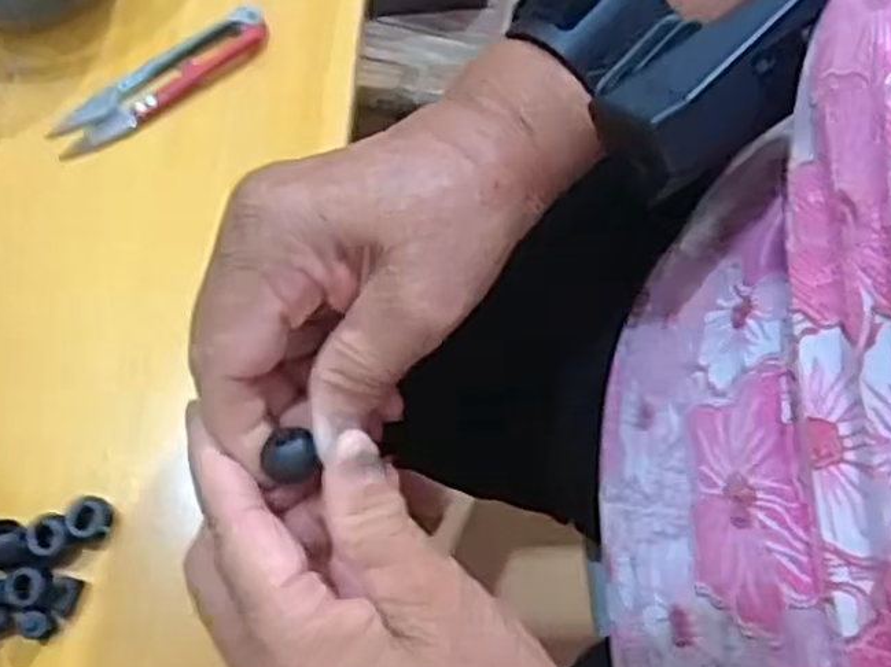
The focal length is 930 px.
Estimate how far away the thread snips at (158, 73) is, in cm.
39.8
